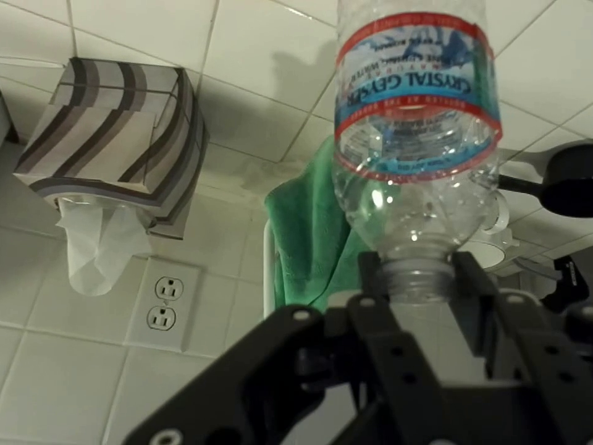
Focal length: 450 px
The z-distance from the camera to the point at <60, 127> is 423 mm.
From the lens, the point at <48, 322> is about 551 mm away.
Looking through the camera, the point at <39, 176> is about 403 mm away.
The point at <259, 140> is at a depth of 530 mm.
The photo places the point at <414, 70> at a depth of 149 mm.
